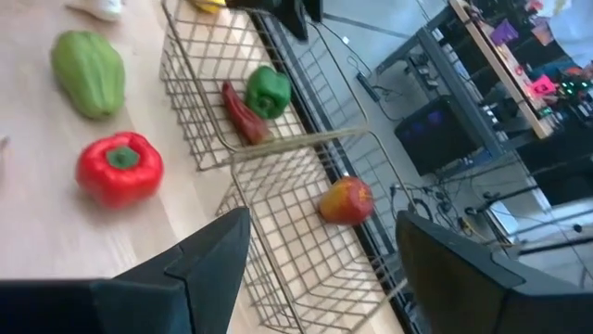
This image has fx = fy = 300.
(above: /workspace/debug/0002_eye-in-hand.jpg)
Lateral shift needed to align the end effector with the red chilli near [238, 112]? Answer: 4.1 in left to line up with the red chilli near [238, 112].
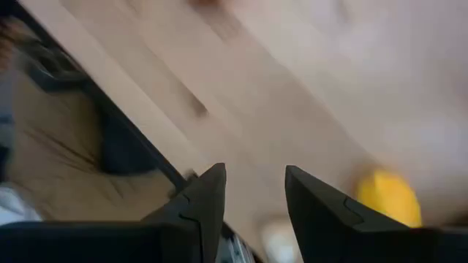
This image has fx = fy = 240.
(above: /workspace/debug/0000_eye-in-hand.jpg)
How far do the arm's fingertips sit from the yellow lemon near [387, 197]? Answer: 6.2 in away.
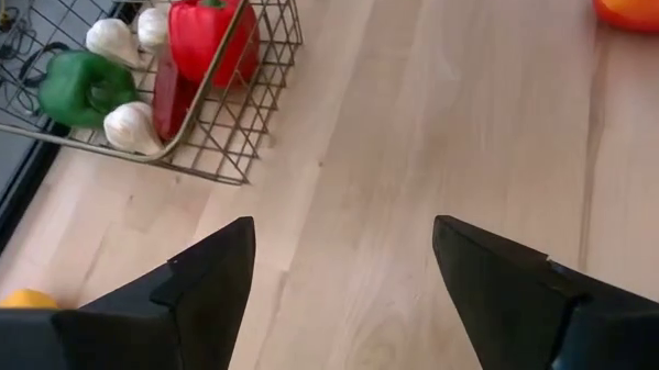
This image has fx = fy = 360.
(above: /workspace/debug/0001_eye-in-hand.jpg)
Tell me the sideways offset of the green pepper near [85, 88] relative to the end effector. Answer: I'd say 8.5 in left.
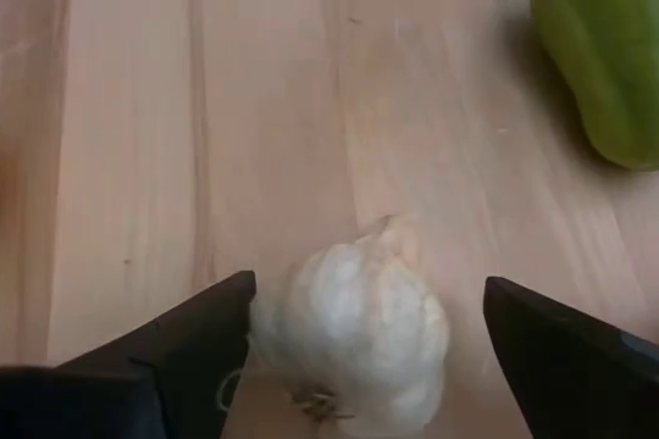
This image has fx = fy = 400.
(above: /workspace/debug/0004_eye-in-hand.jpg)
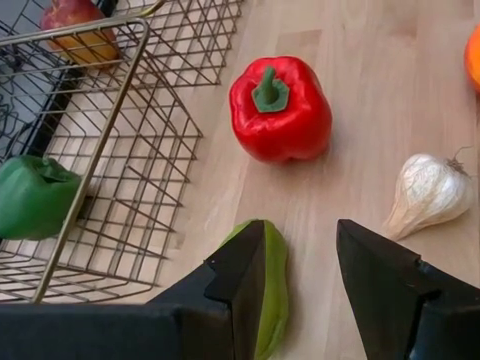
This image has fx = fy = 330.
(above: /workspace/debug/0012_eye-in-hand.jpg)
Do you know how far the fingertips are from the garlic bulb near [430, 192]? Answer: It's 5.1 in.
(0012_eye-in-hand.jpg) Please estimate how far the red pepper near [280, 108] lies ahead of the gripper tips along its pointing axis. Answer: Around 5.5 in to go.
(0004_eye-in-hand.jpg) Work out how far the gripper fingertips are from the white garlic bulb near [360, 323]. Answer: I'd put it at 0.8 in.
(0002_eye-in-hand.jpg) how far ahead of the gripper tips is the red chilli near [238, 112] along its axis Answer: Estimated 14.8 in.
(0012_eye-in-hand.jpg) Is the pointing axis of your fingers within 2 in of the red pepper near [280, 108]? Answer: yes
